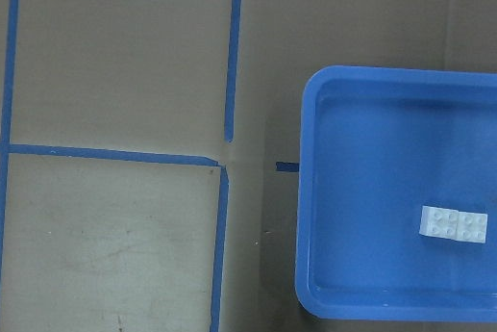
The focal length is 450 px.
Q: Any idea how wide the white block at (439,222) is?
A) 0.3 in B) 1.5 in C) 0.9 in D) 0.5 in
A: B) 1.5 in
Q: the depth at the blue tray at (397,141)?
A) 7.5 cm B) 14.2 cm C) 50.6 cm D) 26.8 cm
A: C) 50.6 cm
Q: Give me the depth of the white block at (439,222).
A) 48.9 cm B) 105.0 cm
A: A) 48.9 cm
